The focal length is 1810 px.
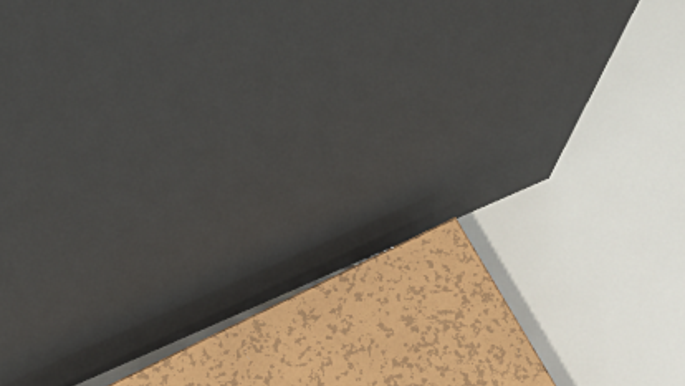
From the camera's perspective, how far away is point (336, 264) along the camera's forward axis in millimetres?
522

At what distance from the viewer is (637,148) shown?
553 millimetres

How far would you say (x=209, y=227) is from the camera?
17.42 inches

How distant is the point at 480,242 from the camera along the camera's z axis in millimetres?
537

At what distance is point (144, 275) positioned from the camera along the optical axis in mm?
452

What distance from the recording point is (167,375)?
0.469 metres

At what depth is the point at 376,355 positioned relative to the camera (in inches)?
18.73

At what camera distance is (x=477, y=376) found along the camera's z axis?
47.6 centimetres

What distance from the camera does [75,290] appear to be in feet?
1.436
